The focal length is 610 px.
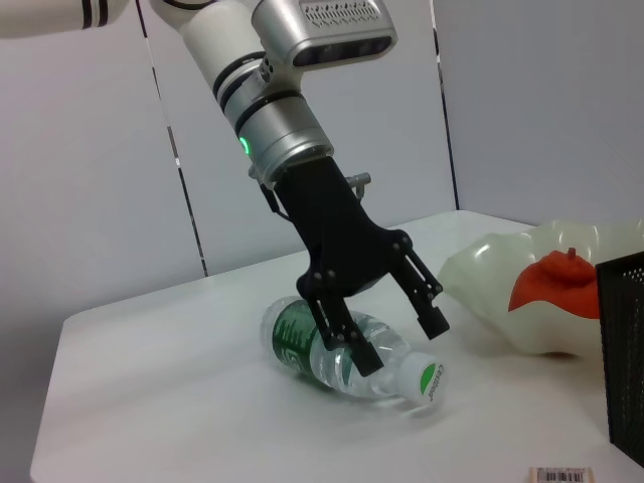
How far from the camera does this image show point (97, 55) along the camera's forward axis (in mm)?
778

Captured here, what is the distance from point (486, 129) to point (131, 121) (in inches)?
18.90

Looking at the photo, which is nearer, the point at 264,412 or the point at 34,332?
the point at 264,412

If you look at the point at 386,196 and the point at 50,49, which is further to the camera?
the point at 386,196

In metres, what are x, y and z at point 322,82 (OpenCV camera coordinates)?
(-0.009, -0.229, 0.869)

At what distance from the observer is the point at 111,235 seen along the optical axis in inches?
32.82

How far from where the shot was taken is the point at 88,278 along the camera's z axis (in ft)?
2.740

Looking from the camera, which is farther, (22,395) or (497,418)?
(22,395)

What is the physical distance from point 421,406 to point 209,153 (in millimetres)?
534

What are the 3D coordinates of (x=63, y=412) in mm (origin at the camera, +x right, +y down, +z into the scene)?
(-226, 144, 525)

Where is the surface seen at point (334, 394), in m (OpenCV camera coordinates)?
(0.004, 0.116, 0.468)

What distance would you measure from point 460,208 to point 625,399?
65.8 cm

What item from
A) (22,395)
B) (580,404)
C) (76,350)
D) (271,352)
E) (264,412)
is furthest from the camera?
(22,395)

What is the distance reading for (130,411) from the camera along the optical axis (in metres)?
0.505

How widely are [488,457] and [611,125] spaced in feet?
1.406

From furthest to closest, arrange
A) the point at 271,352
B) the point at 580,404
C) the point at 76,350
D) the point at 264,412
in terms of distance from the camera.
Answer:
the point at 76,350
the point at 271,352
the point at 264,412
the point at 580,404

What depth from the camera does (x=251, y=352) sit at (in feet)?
1.889

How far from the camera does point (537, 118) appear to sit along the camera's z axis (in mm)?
746

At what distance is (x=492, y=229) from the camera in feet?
2.719

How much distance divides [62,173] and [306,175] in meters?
0.533

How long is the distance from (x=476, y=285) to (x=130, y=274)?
506mm

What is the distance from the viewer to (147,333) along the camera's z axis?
0.681 metres

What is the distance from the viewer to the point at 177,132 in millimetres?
829
